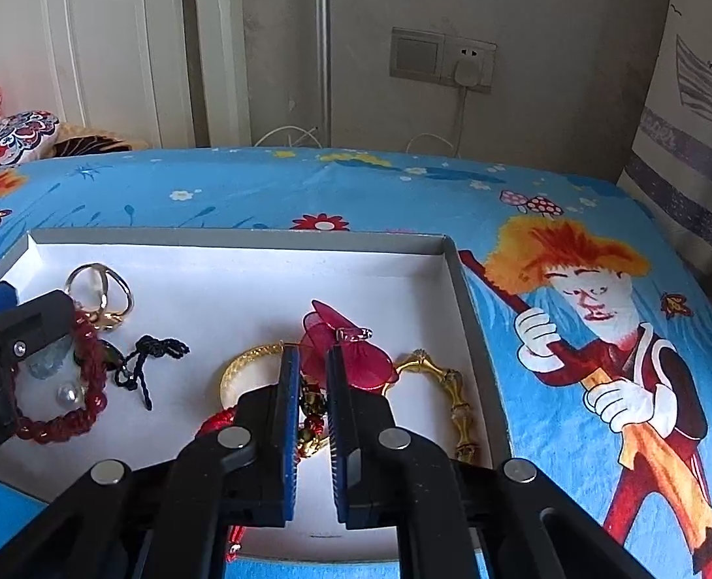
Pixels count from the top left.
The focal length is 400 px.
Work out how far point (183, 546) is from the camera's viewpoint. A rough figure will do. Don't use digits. five centimetres
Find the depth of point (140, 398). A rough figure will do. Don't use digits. seventeen centimetres
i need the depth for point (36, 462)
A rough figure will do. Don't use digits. thirteen centimetres
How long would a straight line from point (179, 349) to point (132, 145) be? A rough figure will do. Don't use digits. sixty-eight centimetres
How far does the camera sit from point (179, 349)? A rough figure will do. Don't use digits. nineteen centimetres
